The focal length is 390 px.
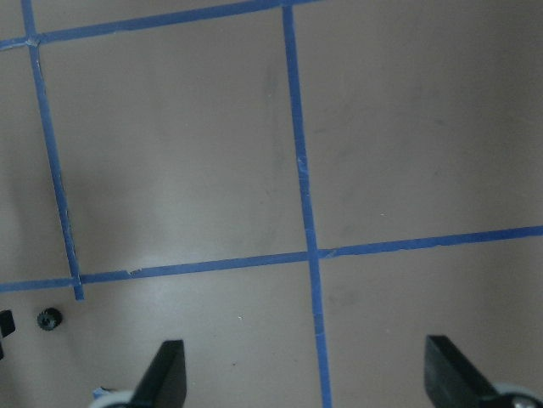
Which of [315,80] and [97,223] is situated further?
[97,223]

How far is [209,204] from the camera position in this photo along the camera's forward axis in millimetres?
392

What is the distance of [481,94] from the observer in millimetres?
364

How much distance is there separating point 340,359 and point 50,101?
1.276 ft

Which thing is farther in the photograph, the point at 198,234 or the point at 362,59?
the point at 198,234

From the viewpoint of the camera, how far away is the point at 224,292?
40.5cm

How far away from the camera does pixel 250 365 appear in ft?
1.366

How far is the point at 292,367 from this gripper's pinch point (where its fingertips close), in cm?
27.9

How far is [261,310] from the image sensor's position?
0.406 metres

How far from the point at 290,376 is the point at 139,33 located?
0.373 metres

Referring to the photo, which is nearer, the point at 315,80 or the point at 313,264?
the point at 315,80

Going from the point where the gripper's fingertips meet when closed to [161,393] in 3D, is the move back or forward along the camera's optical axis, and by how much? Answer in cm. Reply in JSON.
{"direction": "back", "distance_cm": 4.6}

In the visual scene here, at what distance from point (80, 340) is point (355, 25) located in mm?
421

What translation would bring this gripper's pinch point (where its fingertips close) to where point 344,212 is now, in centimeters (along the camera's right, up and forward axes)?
(5.8, 5.0, 22.7)

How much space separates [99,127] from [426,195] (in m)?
0.324

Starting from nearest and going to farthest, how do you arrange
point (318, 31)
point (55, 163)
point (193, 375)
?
point (318, 31)
point (55, 163)
point (193, 375)

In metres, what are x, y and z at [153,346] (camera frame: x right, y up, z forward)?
(-0.127, -0.151, 0.418)

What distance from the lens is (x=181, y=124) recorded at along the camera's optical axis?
0.381 m

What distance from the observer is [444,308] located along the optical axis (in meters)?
0.397

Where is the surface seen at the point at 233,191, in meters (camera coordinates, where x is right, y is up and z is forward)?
(-0.039, 0.012, 0.389)

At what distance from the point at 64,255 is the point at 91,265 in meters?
0.030

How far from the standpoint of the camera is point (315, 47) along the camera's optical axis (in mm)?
364

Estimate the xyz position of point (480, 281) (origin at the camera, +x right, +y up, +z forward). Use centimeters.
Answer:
(20.6, -7.7, 39.1)

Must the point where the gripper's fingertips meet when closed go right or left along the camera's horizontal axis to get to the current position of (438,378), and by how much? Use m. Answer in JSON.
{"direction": "right", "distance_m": 0.044}

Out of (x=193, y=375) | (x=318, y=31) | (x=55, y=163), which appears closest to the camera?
(x=318, y=31)

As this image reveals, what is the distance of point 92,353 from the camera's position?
423 mm

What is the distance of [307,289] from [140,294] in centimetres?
17.3
